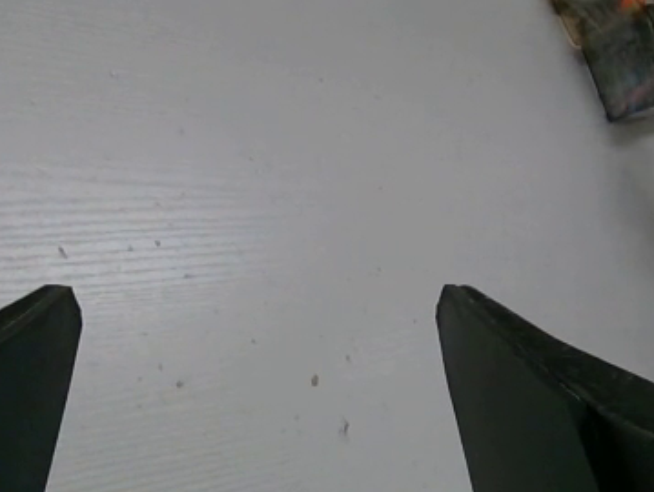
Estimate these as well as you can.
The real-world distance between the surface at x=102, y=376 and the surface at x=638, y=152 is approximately 51.7 cm.
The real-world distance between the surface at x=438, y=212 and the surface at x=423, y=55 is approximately 11.9 cm.
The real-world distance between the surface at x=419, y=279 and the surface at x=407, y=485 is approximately 11.2 cm.
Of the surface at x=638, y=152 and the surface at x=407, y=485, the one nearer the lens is the surface at x=407, y=485.
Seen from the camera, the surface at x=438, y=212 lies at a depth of 43.4 cm.
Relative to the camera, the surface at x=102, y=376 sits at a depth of 27.6 cm.
